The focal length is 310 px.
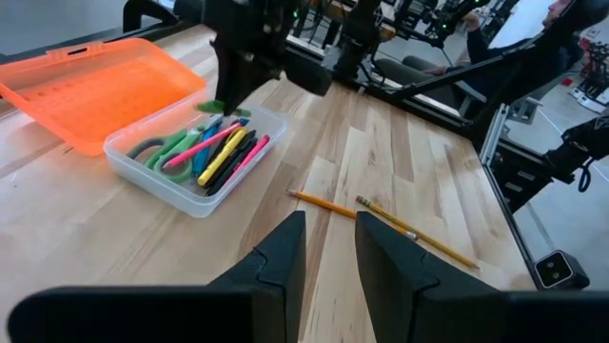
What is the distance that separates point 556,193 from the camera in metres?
3.13

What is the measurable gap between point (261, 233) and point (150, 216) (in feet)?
0.37

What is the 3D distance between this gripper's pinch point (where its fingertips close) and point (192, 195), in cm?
23.0

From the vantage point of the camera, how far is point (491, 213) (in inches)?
21.27

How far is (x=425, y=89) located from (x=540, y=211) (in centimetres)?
273.7

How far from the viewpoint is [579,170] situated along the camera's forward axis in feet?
2.58

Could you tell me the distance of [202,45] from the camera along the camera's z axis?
645 mm

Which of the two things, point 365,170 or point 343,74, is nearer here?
point 365,170

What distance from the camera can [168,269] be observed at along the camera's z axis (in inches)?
10.68

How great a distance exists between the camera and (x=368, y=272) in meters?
0.09

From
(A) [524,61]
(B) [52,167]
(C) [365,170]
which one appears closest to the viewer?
(B) [52,167]

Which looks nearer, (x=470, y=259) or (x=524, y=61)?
(x=470, y=259)

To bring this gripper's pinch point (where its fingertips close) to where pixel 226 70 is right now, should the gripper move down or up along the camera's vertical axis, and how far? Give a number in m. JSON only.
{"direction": "up", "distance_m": 0.132}

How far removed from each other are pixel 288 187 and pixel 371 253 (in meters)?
0.33

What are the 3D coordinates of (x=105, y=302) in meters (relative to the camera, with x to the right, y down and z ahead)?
(-0.023, 0.014, 0.034)

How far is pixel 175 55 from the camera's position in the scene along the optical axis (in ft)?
1.87

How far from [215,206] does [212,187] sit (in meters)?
0.03

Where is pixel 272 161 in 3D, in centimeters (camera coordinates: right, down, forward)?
(-4.8, -1.8, 43.7)

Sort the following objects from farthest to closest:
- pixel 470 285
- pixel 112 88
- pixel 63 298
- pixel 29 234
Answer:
pixel 112 88 > pixel 29 234 > pixel 470 285 > pixel 63 298

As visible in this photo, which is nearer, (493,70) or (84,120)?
(84,120)

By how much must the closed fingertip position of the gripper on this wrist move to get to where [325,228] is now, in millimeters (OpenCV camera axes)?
(13, 47, 267)

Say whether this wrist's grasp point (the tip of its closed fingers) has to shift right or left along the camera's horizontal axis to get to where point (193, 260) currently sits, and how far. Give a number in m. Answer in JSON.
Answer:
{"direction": "left", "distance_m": 0.115}

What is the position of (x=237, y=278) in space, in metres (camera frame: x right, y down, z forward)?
(-0.014, 0.021, 0.061)

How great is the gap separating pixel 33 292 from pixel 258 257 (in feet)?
0.83

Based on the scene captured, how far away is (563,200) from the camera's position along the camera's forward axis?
10.035 ft

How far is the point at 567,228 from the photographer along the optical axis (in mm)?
2657

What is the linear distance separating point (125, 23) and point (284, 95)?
33.9 cm
